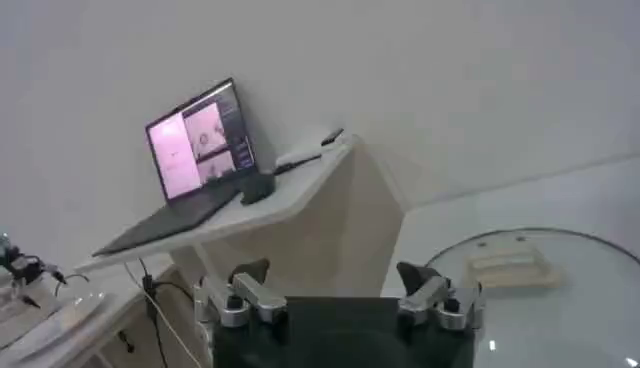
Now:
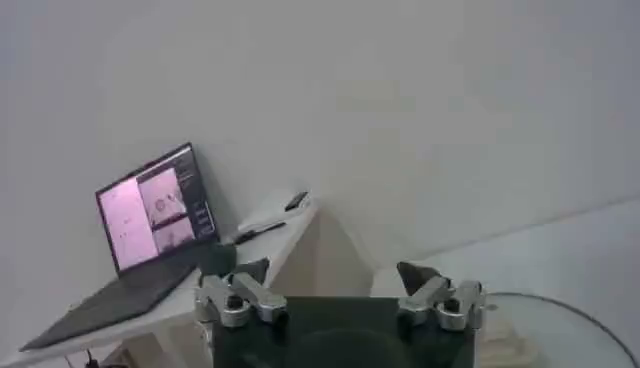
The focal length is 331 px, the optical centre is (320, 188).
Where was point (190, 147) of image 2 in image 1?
[231, 83]
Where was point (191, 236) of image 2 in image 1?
[232, 168]
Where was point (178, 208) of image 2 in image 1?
[220, 142]
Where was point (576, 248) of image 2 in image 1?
[621, 189]
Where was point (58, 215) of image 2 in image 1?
[113, 148]
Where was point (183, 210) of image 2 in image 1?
[225, 144]
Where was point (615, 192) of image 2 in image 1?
out of view
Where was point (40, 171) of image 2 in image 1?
[96, 106]
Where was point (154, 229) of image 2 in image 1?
[198, 161]
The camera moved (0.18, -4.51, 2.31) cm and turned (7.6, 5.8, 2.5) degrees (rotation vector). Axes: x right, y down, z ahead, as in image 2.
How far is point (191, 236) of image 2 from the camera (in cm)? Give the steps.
In image 1: (232, 168)
Lens distortion: small
Without the rotation = (232, 168) rotated by (-7.6, -5.8, -2.5) degrees = (195, 217)
Disparity in y = 217 - 236 = -19 px
Pixels from centre = 217 - 188 = 29 px
Depth = (focal length * move down - pixels from centre * move ahead) / disparity = (331 * (-4.51) - 29 * 2.31) / (-19) = (-1492.81 - 66.99) / (-19) = -1559.8 / (-19) = 82.1 cm
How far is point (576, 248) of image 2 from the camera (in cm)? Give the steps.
In image 1: (621, 189)
Lens distortion: small
Without the rotation = (621, 189) rotated by (-7.6, -5.8, -2.5) degrees = (567, 220)
Disparity in y = 220 - 248 = -28 px
Pixels from centre = 220 - 188 = 32 px
Depth = (focal length * move down - pixels from centre * move ahead) / disparity = (331 * (-4.51) - 32 * 2.31) / (-28) = (-1492.81 - 73.92) / (-28) = -1566.73 / (-28) = 56.0 cm
